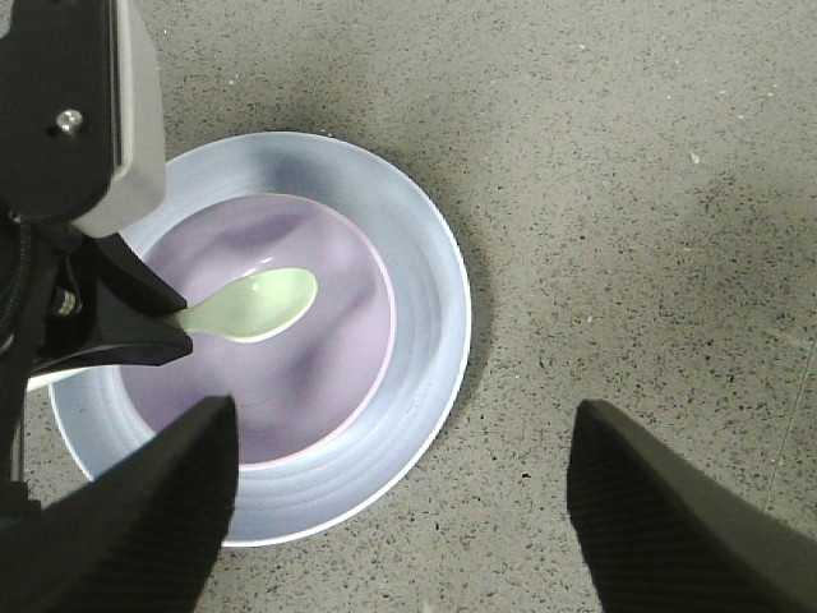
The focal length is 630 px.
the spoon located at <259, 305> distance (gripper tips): 17.4 cm
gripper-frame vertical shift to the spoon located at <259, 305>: down 3.9 cm
